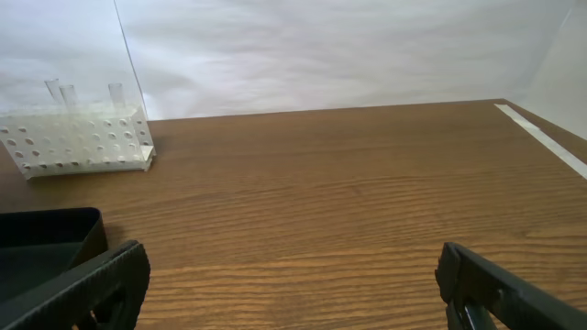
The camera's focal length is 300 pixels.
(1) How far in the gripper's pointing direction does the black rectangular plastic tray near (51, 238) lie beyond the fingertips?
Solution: 14.2 centimetres
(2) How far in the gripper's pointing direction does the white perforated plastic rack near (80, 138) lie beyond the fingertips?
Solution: 28.6 centimetres
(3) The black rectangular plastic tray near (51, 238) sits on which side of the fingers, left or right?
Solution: left
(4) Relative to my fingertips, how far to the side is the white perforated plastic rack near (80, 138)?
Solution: left by 32.1 centimetres
